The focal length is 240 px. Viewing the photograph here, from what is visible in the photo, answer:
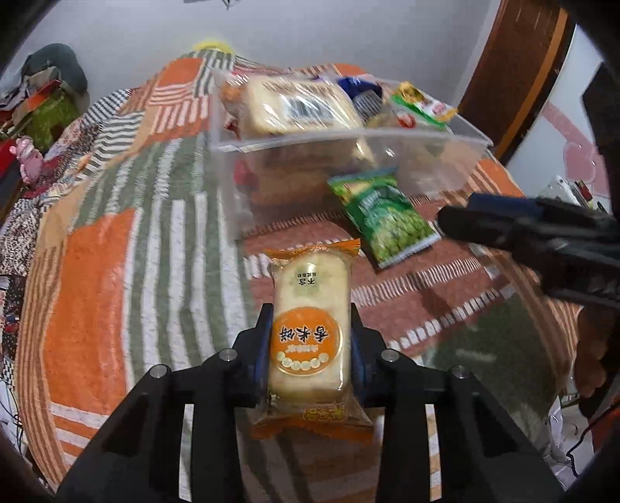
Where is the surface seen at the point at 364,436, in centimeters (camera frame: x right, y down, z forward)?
(2.2, 7.7, 7.5)

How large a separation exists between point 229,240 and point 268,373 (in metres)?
0.11

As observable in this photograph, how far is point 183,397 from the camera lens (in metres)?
0.06

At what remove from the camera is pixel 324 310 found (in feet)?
0.33

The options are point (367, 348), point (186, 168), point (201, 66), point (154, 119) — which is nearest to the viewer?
point (367, 348)

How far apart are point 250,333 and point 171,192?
0.577 feet

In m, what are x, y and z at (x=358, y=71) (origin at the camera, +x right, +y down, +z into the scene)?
(0.148, -0.557, 0.573)

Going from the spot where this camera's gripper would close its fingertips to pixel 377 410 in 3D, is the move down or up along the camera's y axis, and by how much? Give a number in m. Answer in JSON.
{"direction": "down", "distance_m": 0.046}

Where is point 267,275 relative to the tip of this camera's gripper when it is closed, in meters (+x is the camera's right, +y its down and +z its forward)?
(-0.027, -0.019, 0.017)

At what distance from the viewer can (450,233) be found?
0.11 metres

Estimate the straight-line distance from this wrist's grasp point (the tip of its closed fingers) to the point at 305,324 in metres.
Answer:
0.04

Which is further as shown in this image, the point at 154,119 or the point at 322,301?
the point at 154,119

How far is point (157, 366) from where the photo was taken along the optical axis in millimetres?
64

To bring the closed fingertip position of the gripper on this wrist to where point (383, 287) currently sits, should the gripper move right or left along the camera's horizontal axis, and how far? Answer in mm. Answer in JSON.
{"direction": "right", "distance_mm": 46}

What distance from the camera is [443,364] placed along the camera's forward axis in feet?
0.38

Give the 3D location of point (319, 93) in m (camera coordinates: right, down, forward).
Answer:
(0.006, -0.107, 0.137)

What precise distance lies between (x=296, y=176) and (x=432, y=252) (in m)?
0.11

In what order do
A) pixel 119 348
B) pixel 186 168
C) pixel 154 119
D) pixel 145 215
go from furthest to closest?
pixel 154 119 → pixel 186 168 → pixel 145 215 → pixel 119 348

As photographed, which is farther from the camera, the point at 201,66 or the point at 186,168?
the point at 201,66

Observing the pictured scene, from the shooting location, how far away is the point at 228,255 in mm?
157

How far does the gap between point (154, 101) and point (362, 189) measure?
0.57 metres

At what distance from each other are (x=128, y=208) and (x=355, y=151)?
21.1cm

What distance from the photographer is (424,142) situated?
5.97 inches

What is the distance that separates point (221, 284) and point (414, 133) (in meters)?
0.17

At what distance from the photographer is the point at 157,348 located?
124 millimetres

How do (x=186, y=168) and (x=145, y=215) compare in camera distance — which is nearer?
(x=145, y=215)

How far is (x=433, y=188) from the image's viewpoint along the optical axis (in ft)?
0.69
